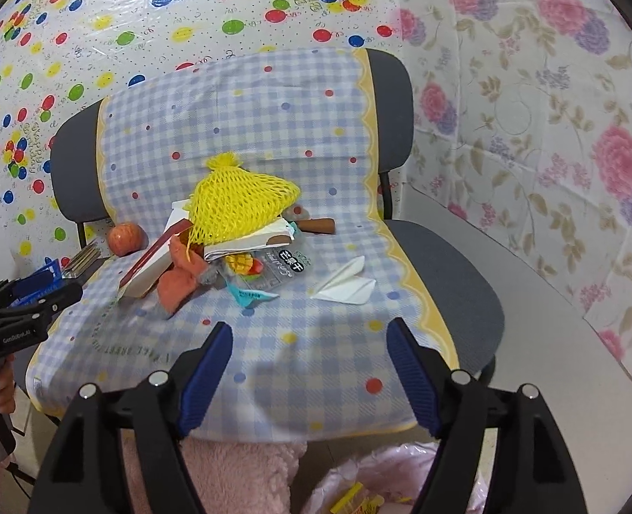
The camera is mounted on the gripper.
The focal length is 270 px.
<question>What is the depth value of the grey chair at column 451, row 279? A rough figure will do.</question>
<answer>Approximately 12 inches</answer>
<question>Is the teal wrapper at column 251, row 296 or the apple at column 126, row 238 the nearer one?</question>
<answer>The teal wrapper</answer>
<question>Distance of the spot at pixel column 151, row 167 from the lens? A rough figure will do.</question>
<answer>Approximately 16 inches</answer>
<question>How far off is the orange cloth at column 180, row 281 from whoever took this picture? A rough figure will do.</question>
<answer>Approximately 11 inches</answer>
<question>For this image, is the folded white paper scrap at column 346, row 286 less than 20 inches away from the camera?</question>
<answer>Yes</answer>
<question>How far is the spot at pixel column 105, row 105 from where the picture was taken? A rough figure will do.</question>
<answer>Approximately 14 inches</answer>
